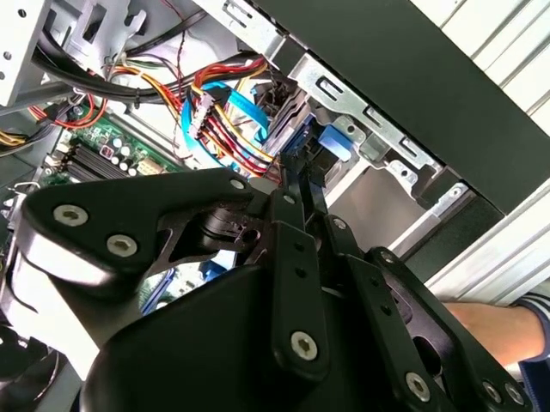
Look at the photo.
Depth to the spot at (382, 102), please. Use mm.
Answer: ~143 mm
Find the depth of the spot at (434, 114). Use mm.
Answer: ~145 mm
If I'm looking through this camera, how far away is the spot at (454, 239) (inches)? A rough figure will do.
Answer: ~7 in
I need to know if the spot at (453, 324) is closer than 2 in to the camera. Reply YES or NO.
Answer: NO
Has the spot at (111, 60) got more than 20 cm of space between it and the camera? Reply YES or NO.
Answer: YES
